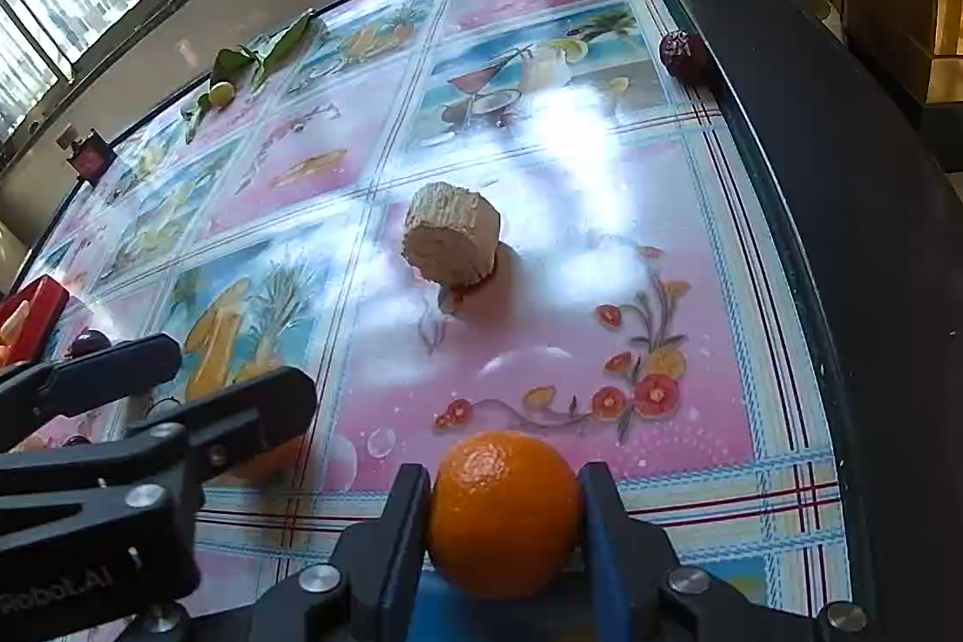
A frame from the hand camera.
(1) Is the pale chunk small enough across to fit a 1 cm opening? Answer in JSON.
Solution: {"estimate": false}
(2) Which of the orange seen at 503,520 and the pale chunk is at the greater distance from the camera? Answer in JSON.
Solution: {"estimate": "pale chunk"}
